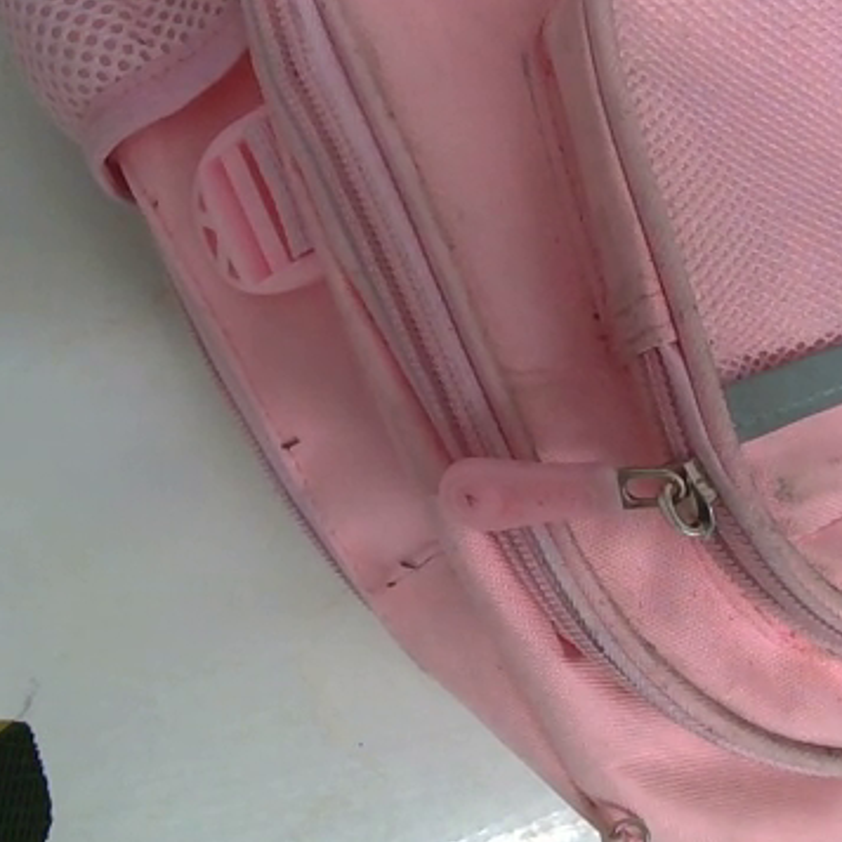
If this photo were turned upside down, would the grey-green strip show up to the right or left of the metal zip slider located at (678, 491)?
A. left B. right

A

If this photo were mirrored horizontally, which would appear on the left, the grey-green strip or the metal zip slider?
A. the metal zip slider B. the grey-green strip

B

Panning which way, left or right, would carry the bag located at (704, 262) out of view before it ever reaches the centre?
A. right B. left

B

If the bag located at (704, 262) were slid sideways to the nearer side edge of the photo, which edge would it reach, right or left?
A. left B. right

B

